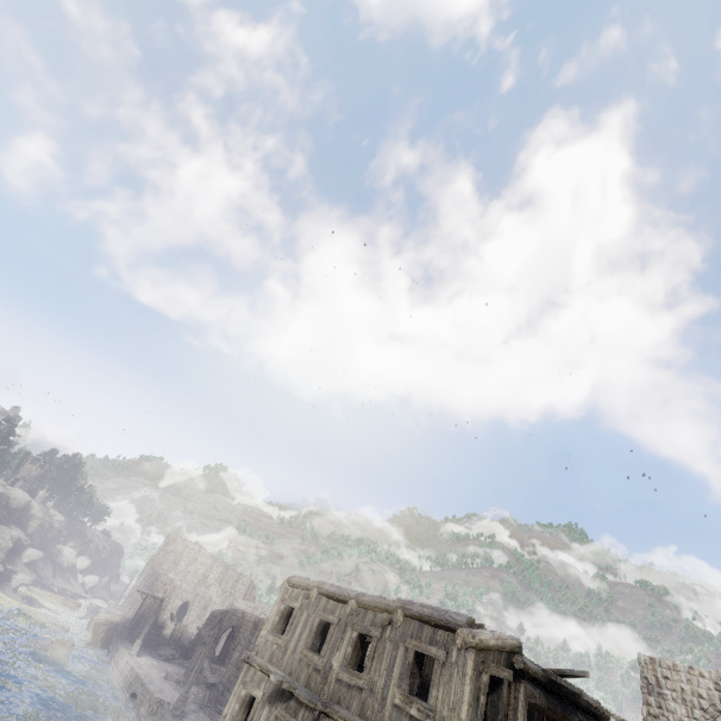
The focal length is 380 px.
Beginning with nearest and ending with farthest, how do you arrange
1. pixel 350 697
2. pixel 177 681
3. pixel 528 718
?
pixel 350 697, pixel 528 718, pixel 177 681

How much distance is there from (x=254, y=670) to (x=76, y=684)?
27994mm

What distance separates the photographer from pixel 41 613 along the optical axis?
4933 cm

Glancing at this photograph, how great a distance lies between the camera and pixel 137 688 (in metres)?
28.9

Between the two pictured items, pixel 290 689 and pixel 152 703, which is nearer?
pixel 290 689

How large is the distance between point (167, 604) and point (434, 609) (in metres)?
60.7

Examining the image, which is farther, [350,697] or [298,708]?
[298,708]

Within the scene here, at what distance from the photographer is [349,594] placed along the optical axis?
12980mm

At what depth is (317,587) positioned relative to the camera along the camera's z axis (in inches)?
561

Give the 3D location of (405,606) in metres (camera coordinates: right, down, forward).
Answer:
(1.31, 7.34, 11.09)

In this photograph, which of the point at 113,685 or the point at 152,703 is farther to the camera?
the point at 113,685

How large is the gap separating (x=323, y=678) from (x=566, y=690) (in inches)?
277

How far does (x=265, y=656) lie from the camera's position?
13.8 metres

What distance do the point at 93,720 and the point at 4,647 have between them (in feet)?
38.3

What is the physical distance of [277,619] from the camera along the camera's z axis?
47.8 feet

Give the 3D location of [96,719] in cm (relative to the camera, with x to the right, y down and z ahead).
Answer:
(-1743, 2404, 2497)

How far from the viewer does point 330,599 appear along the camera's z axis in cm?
1354

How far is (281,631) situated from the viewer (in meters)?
14.5

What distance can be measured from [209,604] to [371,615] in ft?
227

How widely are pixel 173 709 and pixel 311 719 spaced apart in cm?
2174

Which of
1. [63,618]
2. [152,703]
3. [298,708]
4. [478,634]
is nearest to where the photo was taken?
[478,634]

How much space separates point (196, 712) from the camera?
27.5 m

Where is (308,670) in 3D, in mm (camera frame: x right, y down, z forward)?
(-1654, 10078, 12103)
